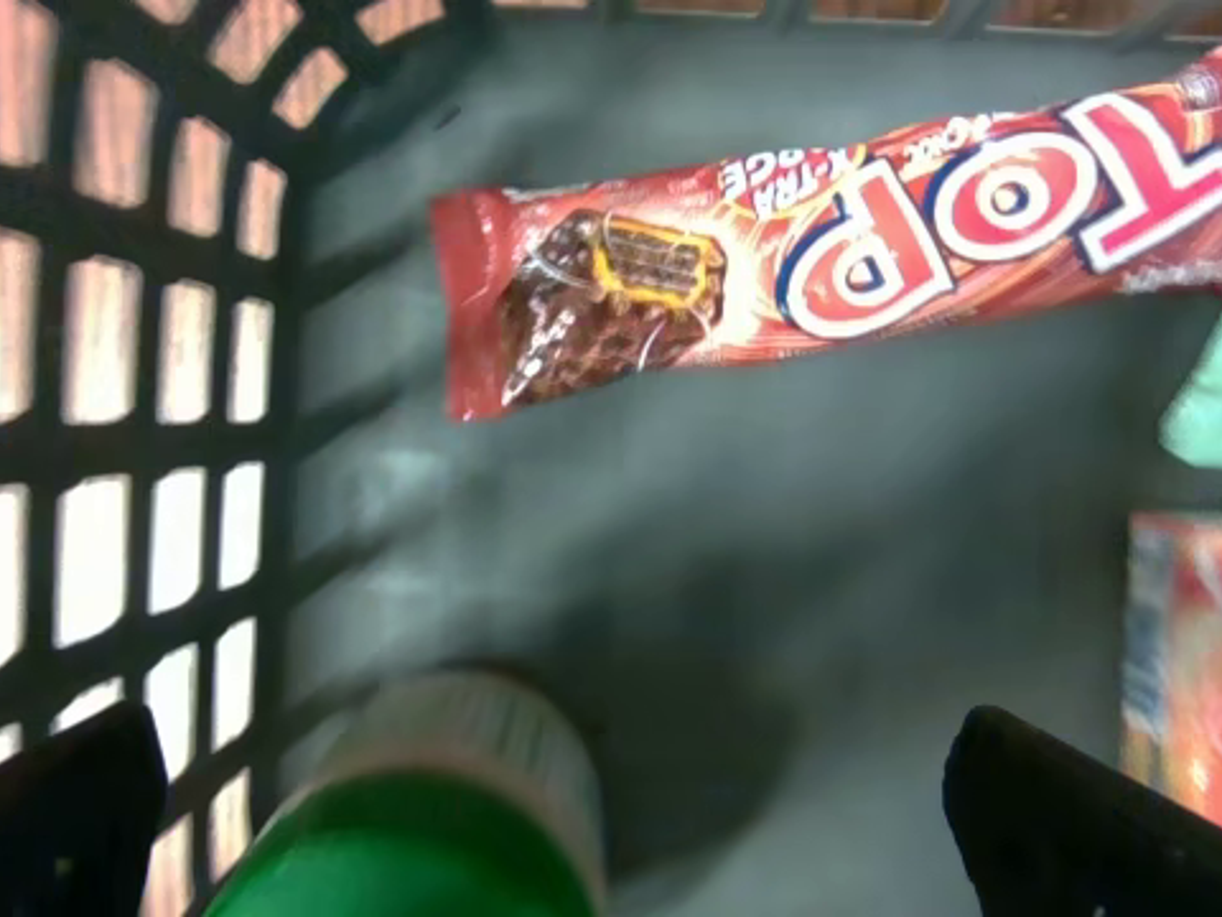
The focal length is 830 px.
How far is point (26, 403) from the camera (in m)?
0.12
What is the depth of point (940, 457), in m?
0.20
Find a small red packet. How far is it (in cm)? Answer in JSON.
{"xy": [765, 255], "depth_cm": 18.1}
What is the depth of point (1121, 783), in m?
0.07
